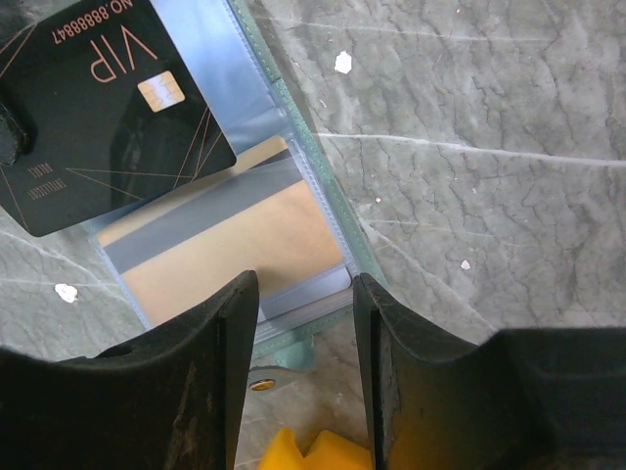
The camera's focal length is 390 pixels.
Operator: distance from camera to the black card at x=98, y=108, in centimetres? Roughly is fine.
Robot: Around 11 cm.
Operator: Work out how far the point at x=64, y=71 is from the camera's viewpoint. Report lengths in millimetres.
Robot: Around 108 mm.
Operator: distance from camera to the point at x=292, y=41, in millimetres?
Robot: Around 146 mm.
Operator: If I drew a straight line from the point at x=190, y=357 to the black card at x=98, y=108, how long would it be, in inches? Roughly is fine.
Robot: Around 3 in.
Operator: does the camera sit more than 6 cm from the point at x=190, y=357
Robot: Yep.
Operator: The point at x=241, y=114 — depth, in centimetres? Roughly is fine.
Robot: Around 14 cm.
